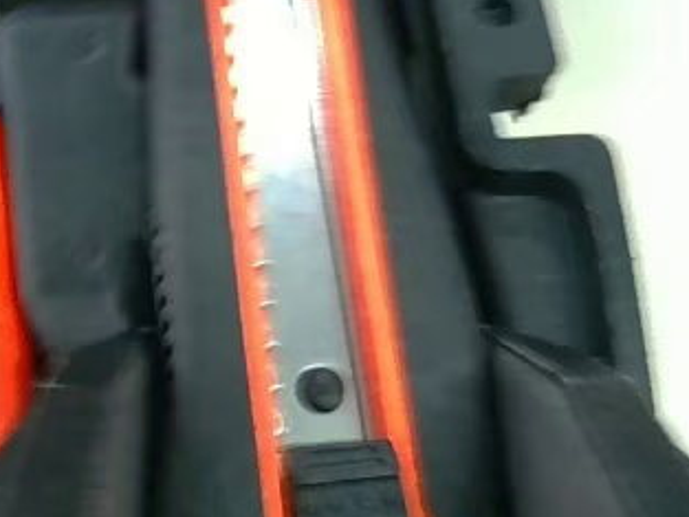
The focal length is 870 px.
more distant: the spot at (419, 355) or the spot at (663, 469):
The spot at (419, 355).
camera depth of the orange-black utility knife at pixel (304, 335):
4 inches.
depth reading for the spot at (166, 276):
4 inches.
